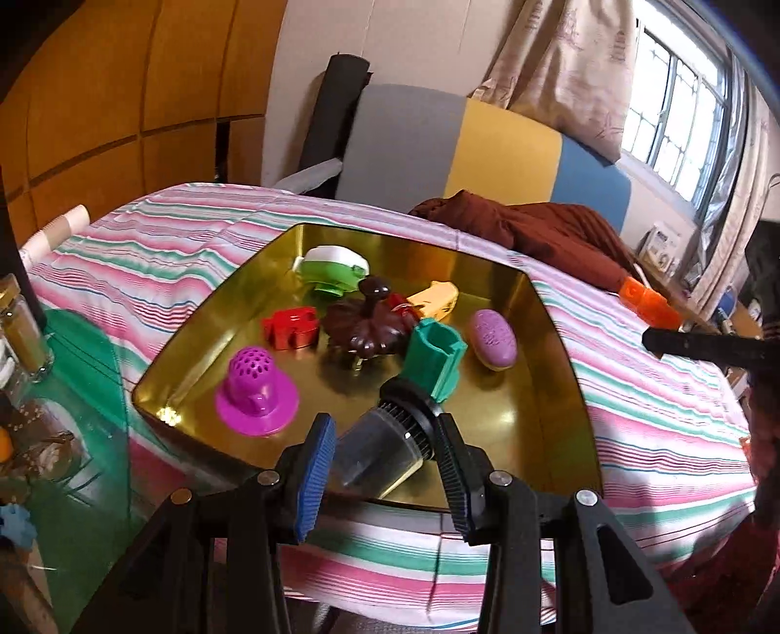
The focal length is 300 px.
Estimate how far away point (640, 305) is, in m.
0.15
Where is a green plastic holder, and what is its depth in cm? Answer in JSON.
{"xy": [442, 353], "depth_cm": 17.6}
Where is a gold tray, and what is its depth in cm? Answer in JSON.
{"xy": [526, 414], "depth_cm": 22.0}
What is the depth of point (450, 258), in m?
0.32
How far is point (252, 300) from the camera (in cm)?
24.9
